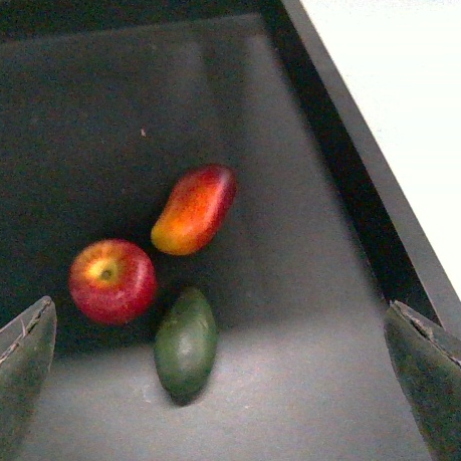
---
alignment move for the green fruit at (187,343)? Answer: 0.8 cm left, 19.0 cm down
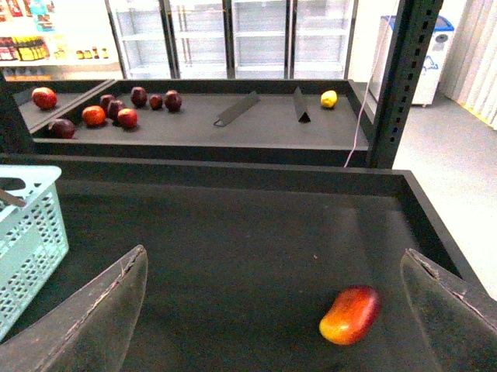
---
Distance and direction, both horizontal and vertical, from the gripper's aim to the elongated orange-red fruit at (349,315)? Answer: 14.2 cm right, 32.4 cm down
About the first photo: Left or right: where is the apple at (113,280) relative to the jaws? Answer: left
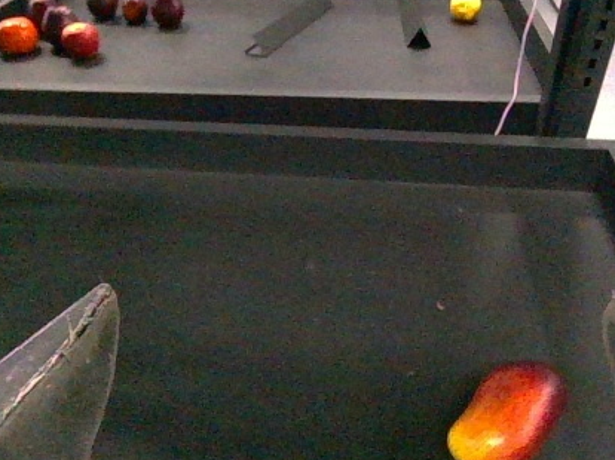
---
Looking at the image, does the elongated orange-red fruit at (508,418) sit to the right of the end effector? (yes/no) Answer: yes
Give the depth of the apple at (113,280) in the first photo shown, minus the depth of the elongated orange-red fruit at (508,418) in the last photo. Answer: -10.4 cm
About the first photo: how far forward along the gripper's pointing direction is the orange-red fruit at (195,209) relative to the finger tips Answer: 28.2 cm
